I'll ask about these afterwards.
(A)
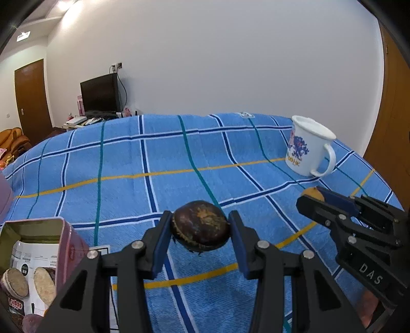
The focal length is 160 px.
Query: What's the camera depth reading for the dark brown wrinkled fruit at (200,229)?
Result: 9.6 cm.
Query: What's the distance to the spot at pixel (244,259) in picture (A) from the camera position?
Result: 7.0 cm.
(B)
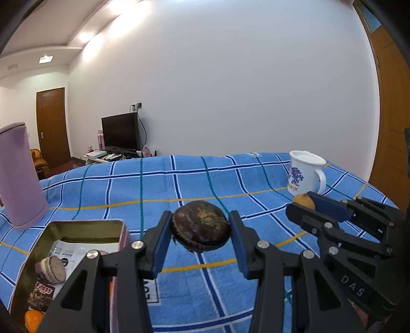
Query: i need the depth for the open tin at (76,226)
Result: 17.4 cm.
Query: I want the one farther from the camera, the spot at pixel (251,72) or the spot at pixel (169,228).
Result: The spot at pixel (251,72).
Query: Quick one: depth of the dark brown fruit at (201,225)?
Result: 9.8 cm.
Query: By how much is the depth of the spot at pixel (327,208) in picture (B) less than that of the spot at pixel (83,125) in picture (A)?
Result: 127.0 cm.
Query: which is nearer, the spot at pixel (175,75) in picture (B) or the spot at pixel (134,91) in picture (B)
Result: The spot at pixel (175,75) in picture (B).
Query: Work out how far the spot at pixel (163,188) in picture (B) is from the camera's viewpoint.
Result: 33.2 cm.
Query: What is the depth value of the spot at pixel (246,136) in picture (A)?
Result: 30.0 cm.
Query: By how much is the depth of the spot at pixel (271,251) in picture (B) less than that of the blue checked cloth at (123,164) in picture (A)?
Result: 16.4 cm.
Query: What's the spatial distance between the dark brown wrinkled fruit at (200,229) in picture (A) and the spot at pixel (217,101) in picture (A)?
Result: 120.9 cm.
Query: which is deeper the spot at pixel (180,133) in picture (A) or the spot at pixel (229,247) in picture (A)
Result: The spot at pixel (180,133) in picture (A).
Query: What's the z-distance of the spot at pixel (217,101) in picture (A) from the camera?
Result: 112.9 cm.
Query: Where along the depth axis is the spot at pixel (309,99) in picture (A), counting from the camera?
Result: 82.6 cm.
